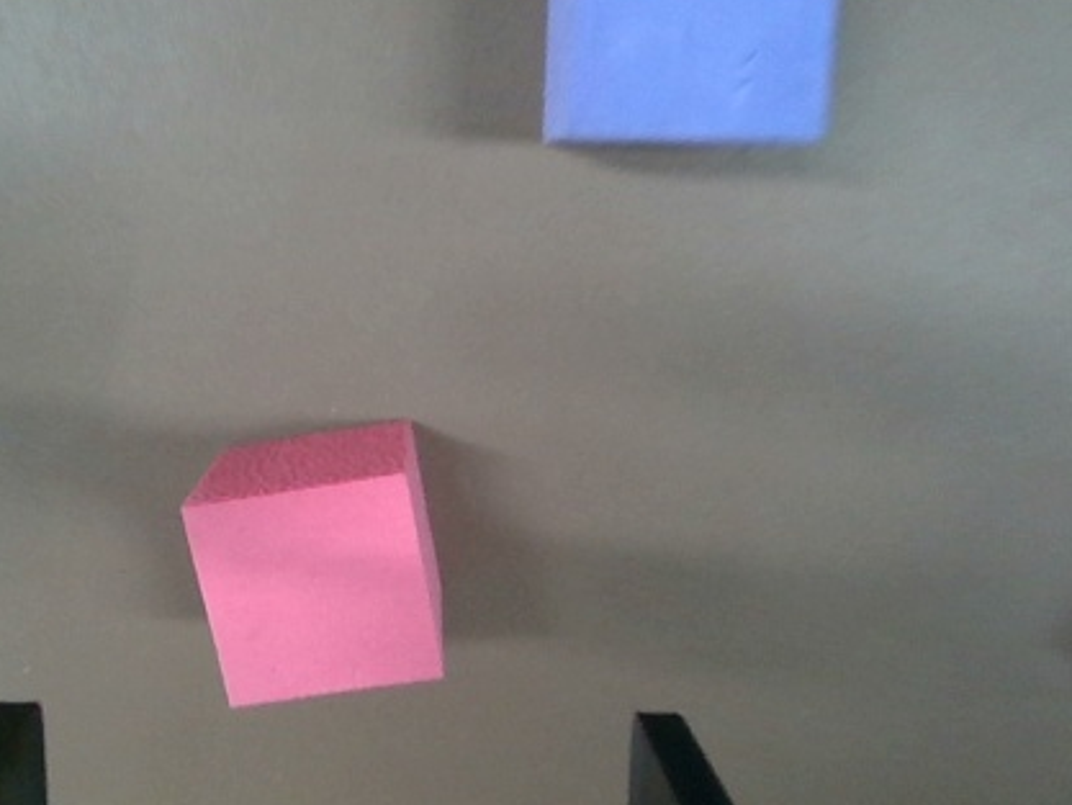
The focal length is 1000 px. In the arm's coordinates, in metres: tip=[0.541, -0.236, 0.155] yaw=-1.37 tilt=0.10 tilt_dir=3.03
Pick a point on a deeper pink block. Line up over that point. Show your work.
Deeper pink block: pixel (309, 541)
Where the gripper would land: (374, 548)
Error right in the image ≈ -0.017 m
Error up in the image ≈ 0.001 m
Image right, in the arm's axes = (cos(yaw), sin(yaw)) = (cos(-1.37), sin(-1.37)) = (0.199, -0.980)
Image up, in the arm's axes = (-sin(yaw), cos(yaw)) = (0.980, 0.199)
Move = error right × image right + error up × image up = -0.017 × (0.199, -0.980) + 0.001 × (0.980, 0.199) = (-0.002, 0.017) m
Target = tip + move = (0.541, -0.236) + (-0.002, 0.017) = (0.539, -0.219) m
Distance to move = √((-0.002)² + 0.017²) = 0.017 m
Lined up before moving (within 0.02 m)? 0.017 < 0.02, so yes
